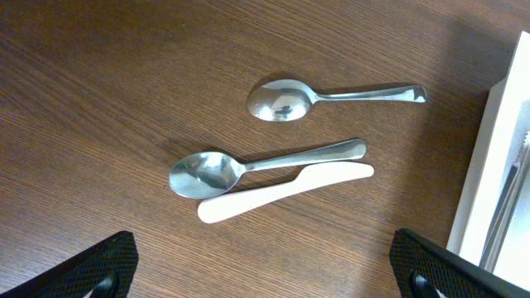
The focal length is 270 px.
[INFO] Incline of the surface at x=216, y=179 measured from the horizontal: 25°
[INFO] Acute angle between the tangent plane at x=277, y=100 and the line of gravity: 78°
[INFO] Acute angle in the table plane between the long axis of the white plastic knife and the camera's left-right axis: 16°
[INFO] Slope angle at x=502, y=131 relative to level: 7°
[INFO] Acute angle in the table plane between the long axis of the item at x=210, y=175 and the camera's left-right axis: 6°
